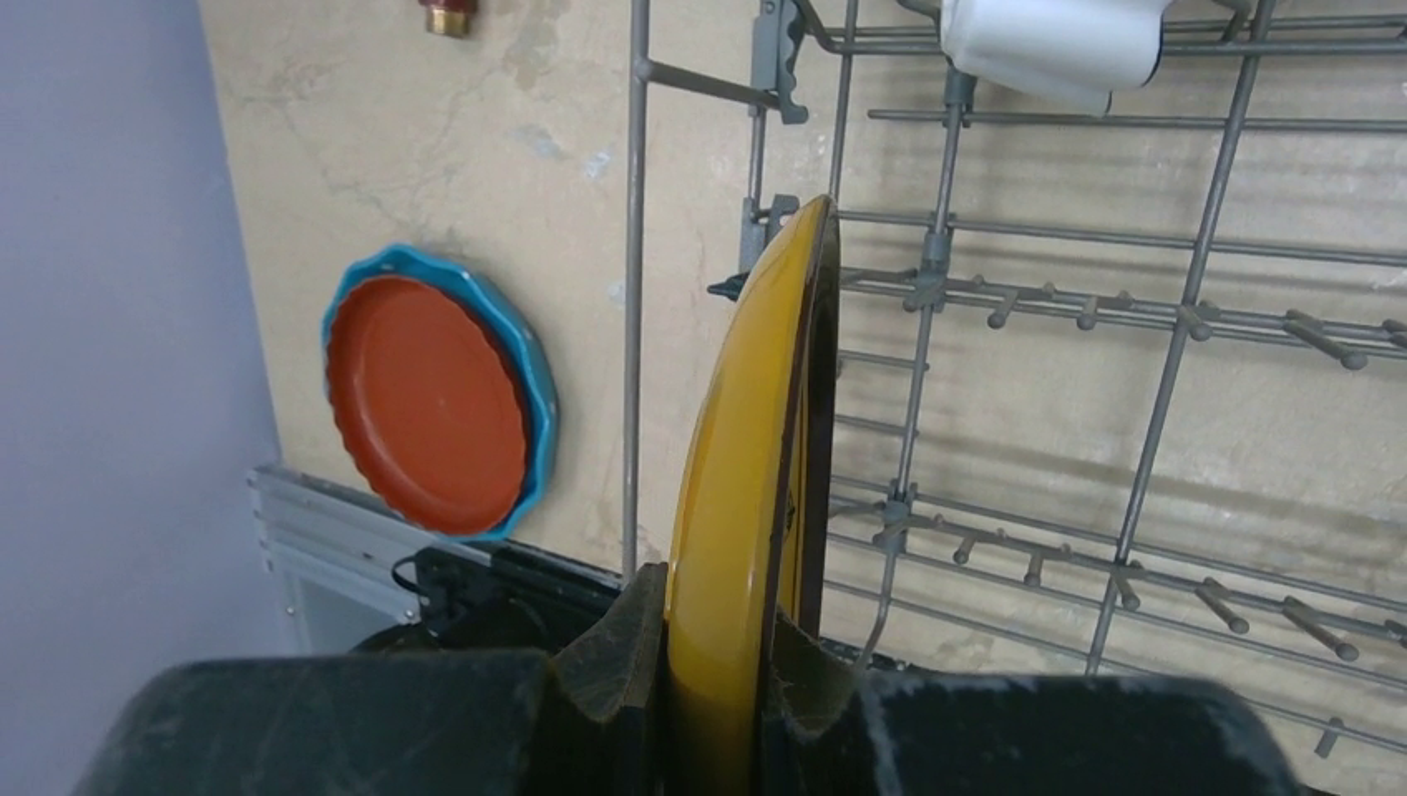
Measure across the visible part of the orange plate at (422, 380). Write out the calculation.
Physical size ~ 17.4 cm
Edge pixels: (378, 278), (477, 531)
Size in pixels = sqrt((477 - 378)**2 + (531 - 278)**2) = 272 px
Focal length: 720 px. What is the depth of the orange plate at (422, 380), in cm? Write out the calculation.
Distance from the camera = focal length * physical size / size in pixels = 720 * 17.4 / 272 = 46.1 cm
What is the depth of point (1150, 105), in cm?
26.6
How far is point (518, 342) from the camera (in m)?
0.410
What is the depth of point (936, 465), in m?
0.347
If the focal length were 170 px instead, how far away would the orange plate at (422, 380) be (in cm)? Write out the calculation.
Distance from the camera = focal length * physical size / size in pixels = 170 * 17.4 / 272 = 10.9 cm
